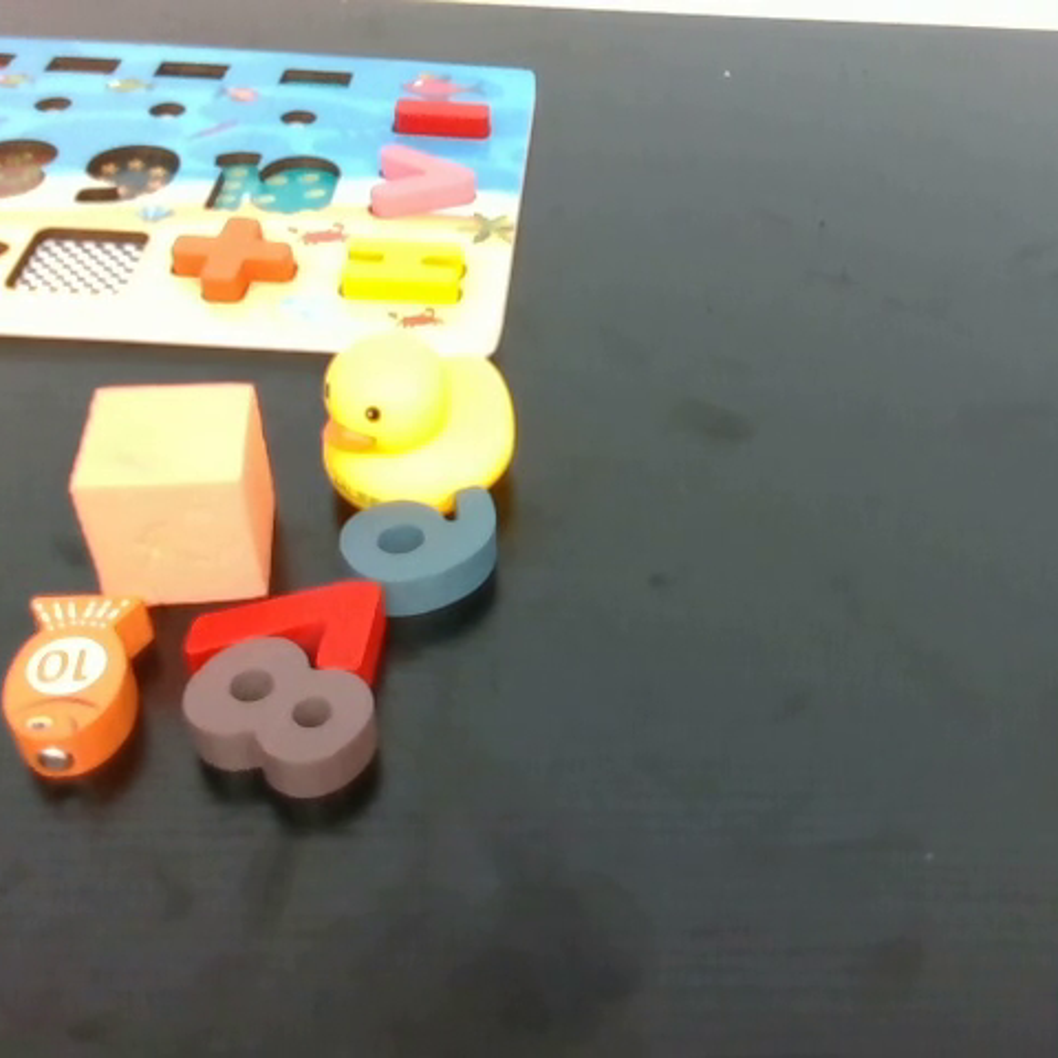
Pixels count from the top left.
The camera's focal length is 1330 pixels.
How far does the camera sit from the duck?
11.2 inches
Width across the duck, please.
1.6 inches
